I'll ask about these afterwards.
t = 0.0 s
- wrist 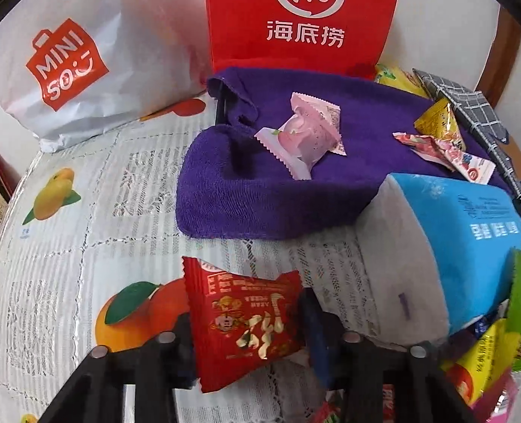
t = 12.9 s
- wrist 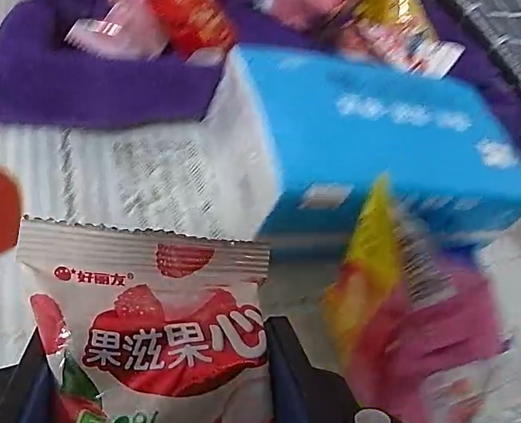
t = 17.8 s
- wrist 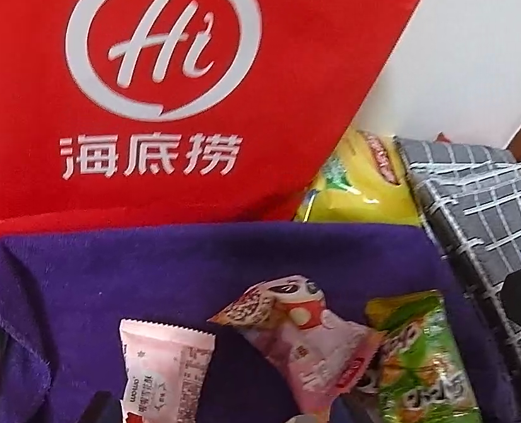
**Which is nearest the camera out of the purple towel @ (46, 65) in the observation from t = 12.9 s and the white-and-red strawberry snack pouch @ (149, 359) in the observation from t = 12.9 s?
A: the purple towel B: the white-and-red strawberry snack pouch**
B: the white-and-red strawberry snack pouch

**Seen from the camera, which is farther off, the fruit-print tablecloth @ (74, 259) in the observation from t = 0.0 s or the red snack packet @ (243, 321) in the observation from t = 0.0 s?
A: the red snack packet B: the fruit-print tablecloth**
B: the fruit-print tablecloth

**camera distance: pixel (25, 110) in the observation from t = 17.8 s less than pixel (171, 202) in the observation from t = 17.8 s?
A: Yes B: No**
A: Yes

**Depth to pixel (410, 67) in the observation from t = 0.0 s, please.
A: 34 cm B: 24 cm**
A: 34 cm

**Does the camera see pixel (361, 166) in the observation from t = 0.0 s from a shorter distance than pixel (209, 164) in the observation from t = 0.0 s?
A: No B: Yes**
A: No

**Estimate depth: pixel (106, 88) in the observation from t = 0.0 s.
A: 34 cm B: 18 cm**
B: 18 cm

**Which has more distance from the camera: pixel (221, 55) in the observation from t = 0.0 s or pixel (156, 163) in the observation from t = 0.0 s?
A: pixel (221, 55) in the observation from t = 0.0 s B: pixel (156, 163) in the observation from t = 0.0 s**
A: pixel (221, 55) in the observation from t = 0.0 s

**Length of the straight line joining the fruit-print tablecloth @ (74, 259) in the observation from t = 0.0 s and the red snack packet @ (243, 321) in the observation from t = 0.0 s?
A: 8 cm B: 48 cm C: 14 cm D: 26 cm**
C: 14 cm

